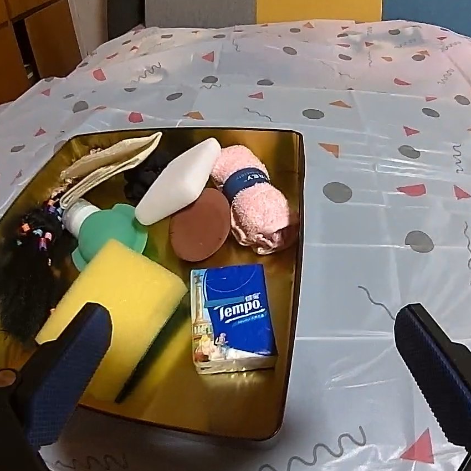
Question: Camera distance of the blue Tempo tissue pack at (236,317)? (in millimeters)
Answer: About 210 mm from the camera.

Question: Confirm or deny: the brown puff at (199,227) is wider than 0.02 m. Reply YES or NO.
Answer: YES

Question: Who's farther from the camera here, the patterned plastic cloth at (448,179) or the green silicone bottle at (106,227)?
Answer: The patterned plastic cloth, by depth.

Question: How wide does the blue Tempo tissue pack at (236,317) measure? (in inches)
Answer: Close to 2.0 in.

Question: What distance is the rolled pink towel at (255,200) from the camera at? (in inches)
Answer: The camera is 10.9 in from the rolled pink towel at (255,200).

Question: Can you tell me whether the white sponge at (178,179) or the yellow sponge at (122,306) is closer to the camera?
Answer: The yellow sponge, I think.

